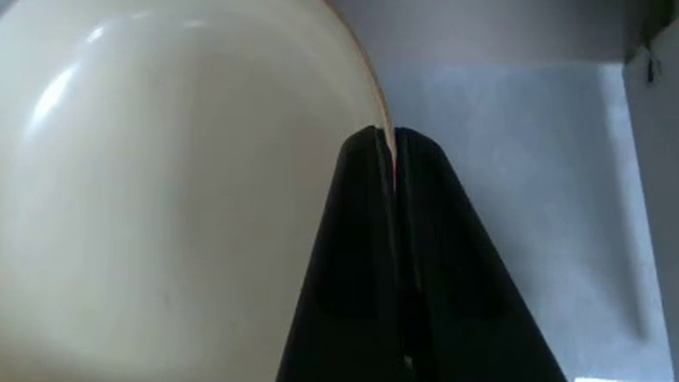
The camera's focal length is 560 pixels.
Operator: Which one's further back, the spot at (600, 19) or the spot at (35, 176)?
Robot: spot at (600, 19)
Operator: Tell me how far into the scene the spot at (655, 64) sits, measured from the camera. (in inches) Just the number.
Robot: 20.3
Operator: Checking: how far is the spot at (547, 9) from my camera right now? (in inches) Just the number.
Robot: 25.1
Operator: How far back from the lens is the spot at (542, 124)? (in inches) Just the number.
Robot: 27.5
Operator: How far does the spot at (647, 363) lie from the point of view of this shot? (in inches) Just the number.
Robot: 28.7
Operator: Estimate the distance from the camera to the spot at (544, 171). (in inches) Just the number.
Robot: 28.6
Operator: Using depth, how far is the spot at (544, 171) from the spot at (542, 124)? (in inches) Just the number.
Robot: 2.5
